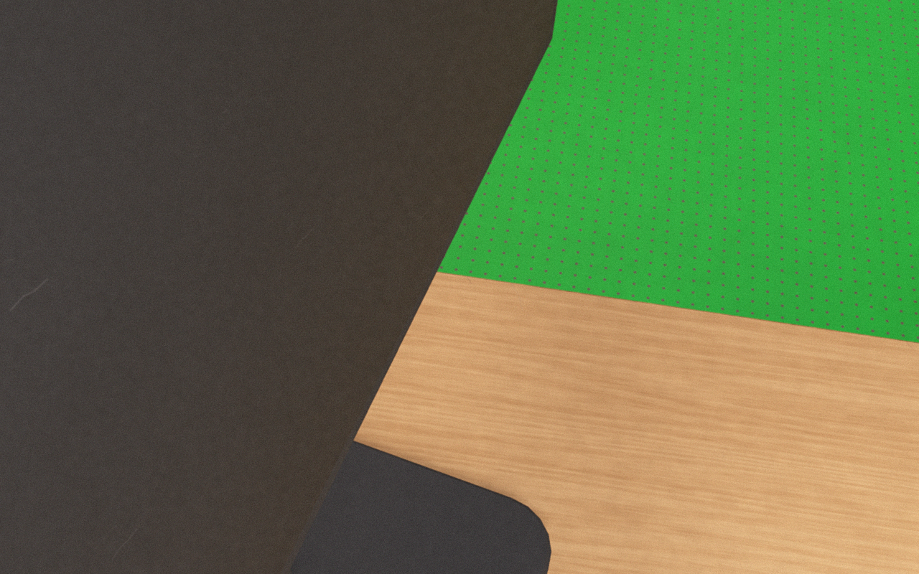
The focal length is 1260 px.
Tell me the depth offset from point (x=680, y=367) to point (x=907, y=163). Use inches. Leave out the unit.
42.4
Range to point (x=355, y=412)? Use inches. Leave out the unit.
18.0
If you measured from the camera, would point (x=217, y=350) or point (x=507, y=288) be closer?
point (x=217, y=350)
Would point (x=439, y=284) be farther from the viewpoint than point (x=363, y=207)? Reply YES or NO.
YES
